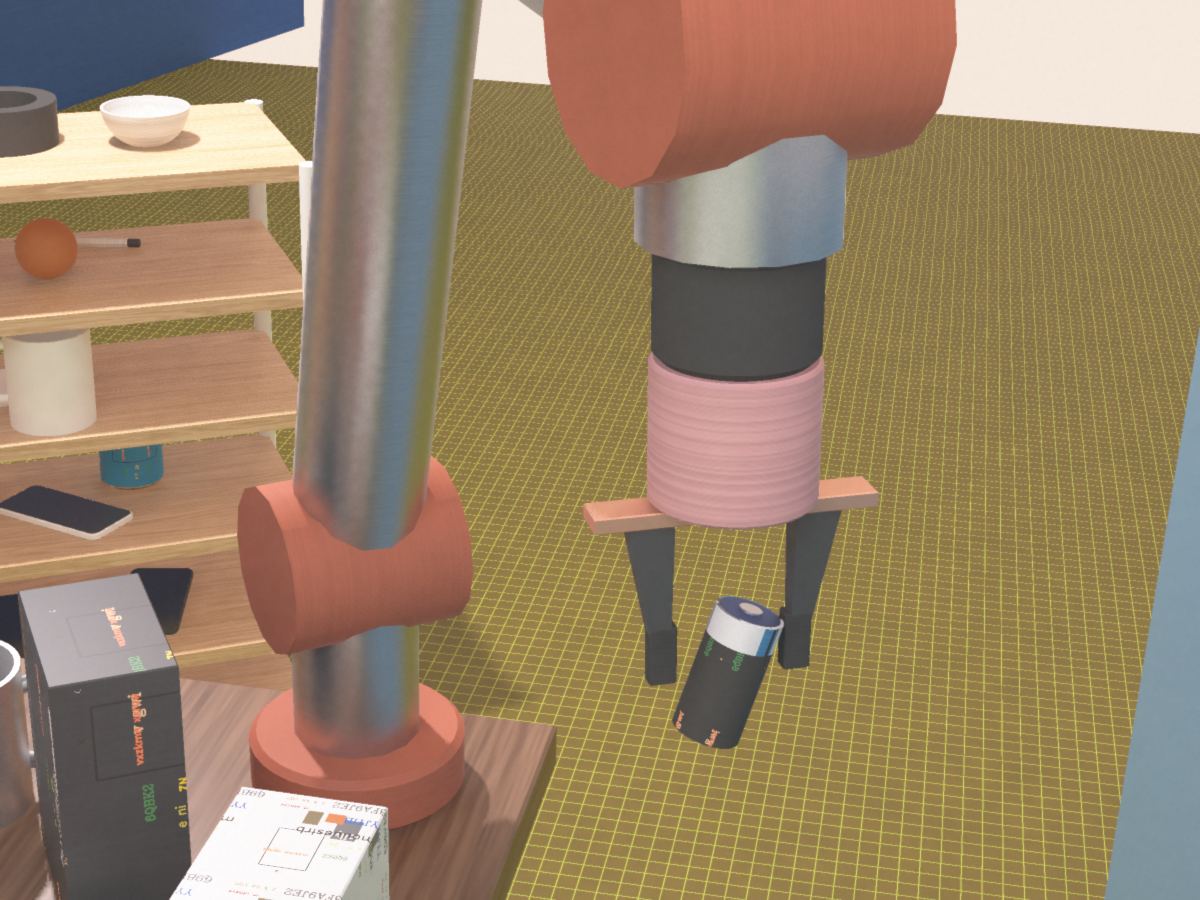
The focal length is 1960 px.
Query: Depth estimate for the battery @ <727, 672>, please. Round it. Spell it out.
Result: Seventy-one centimetres.
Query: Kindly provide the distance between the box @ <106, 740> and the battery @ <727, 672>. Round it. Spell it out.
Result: Thirty-six centimetres.
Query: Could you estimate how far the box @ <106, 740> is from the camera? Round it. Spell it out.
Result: Ninety-three centimetres.
